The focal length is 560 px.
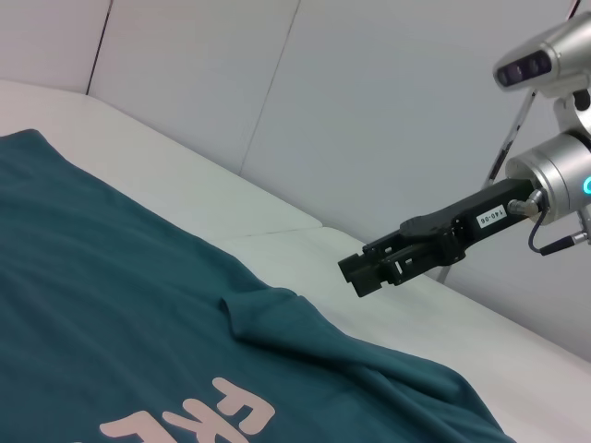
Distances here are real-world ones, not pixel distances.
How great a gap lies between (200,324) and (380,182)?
497mm

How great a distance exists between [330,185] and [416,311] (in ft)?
0.99

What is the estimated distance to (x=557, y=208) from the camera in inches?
17.59

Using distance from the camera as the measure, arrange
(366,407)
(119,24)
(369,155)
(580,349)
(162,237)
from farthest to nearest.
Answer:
1. (119,24)
2. (369,155)
3. (580,349)
4. (162,237)
5. (366,407)

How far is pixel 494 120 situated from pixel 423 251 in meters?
0.39

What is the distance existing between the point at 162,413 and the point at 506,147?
24.38 inches

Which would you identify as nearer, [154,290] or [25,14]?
[154,290]

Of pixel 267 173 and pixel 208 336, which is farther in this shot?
pixel 267 173

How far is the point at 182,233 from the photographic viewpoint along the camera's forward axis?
585mm

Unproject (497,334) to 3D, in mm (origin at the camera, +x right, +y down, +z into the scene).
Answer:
(254, 134, 693)

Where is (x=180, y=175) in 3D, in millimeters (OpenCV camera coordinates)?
(-160, -73, 830)

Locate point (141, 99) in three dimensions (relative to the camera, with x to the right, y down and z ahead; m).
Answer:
(-0.279, -0.239, 1.067)

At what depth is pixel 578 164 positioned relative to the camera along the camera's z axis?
447 mm

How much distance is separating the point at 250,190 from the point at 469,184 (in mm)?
335

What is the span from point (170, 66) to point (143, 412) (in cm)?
82.6

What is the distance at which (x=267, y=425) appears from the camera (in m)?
0.35

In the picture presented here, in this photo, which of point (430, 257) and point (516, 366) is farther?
point (516, 366)

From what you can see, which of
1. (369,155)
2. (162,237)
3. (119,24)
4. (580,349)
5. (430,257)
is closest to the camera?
(430,257)

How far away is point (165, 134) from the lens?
3.443 feet

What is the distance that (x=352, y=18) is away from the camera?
855mm

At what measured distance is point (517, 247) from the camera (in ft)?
2.55

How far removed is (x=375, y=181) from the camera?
0.86 metres

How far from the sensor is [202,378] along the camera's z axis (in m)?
0.37
